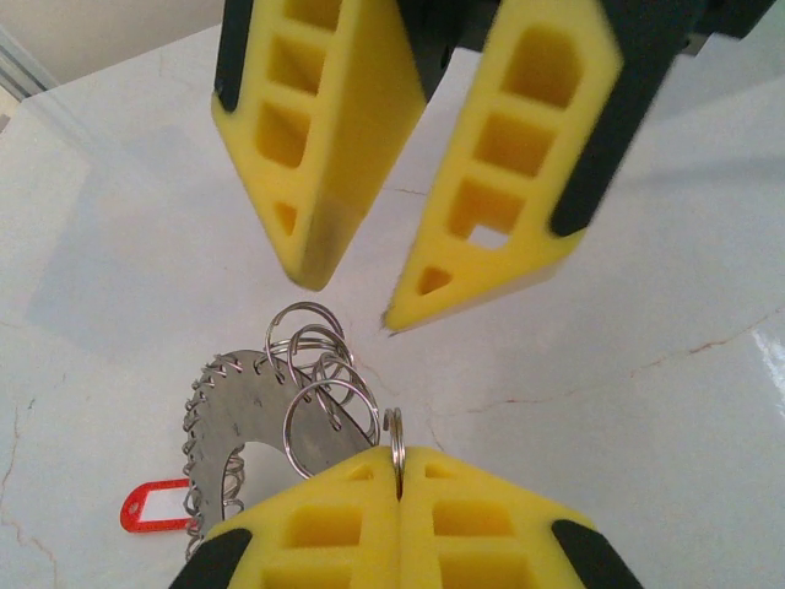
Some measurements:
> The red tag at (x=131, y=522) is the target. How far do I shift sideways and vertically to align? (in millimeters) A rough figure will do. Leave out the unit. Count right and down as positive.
-124, 120
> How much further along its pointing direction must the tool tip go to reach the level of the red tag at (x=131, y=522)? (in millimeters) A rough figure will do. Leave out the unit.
84
